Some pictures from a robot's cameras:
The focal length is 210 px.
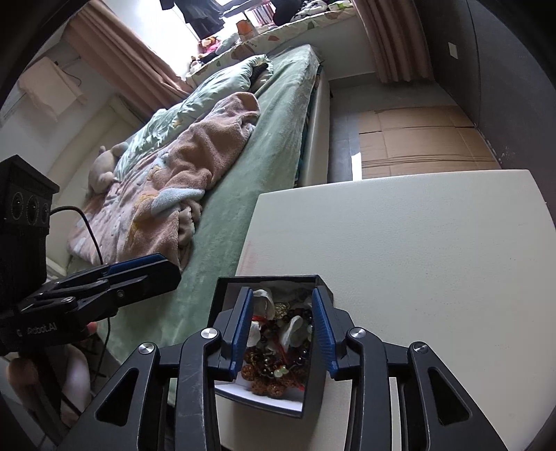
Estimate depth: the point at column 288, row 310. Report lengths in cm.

It's roughly 18.1 cm from the lens.

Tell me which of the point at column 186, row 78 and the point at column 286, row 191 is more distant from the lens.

That would be the point at column 186, row 78.

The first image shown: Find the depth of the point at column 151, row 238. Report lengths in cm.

Somewhere near 32.6 cm.

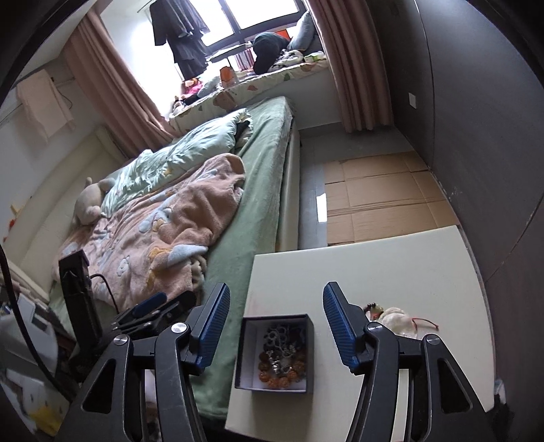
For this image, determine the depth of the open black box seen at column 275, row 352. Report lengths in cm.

Somewhere near 29.0 cm.

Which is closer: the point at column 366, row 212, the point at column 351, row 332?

The nearer one is the point at column 351, row 332.

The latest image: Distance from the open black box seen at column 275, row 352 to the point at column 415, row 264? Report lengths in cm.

Best guess: 28.2 cm.

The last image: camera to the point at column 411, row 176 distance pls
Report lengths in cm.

That's 99.6 cm.

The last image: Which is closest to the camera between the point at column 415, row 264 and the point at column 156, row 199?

The nearer one is the point at column 415, row 264.

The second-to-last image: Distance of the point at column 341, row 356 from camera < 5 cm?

no

